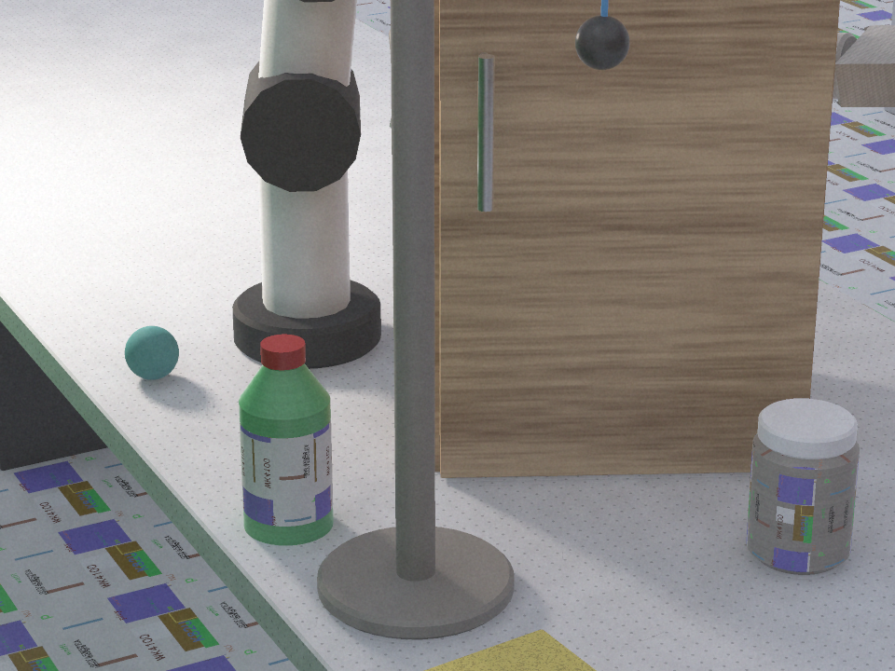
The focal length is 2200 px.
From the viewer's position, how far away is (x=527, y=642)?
133.4 cm

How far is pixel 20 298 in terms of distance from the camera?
1897 mm

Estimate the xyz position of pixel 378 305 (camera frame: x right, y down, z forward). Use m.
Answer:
(-0.057, -0.025, 1.801)

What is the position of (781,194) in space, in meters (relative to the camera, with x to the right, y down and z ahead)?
(0.229, -0.097, 1.510)

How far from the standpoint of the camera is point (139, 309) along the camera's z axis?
1875mm

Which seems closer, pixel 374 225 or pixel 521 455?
pixel 521 455

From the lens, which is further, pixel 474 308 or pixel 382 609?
pixel 474 308

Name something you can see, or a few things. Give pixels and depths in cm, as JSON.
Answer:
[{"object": "ball", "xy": [602, 42], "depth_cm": 122.9}]

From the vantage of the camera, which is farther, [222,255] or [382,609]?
[222,255]

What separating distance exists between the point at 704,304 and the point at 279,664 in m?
1.324

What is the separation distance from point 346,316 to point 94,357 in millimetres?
208

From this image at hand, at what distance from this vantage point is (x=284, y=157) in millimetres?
1699

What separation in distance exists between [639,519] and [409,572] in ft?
0.633

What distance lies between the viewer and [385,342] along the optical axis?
181.3cm

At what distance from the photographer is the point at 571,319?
1.542 meters

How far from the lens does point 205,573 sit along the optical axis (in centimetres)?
293.5

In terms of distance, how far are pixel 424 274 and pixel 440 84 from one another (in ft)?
0.585

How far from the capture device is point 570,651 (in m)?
1.325
